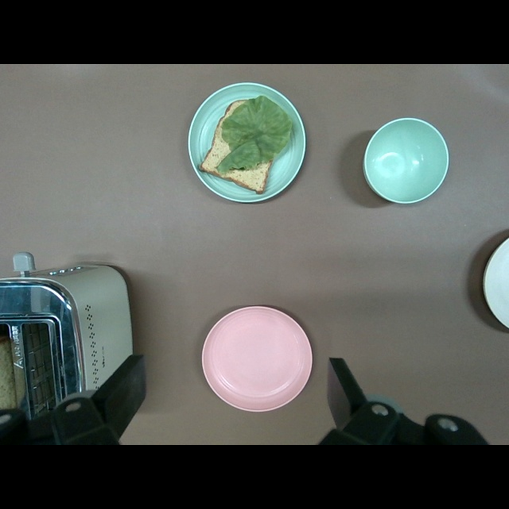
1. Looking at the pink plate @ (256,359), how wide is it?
I'd estimate 201 millimetres.
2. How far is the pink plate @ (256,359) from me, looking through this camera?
It's roughly 572 millimetres from the lens.
